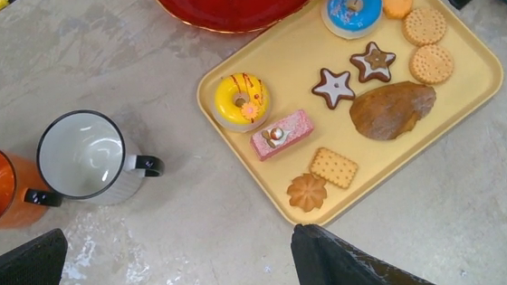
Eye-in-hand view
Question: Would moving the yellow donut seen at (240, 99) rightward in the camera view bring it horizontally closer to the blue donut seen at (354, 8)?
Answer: yes

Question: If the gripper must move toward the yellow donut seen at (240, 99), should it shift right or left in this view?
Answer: right

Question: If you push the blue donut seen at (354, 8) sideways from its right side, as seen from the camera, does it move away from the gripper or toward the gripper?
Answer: toward the gripper

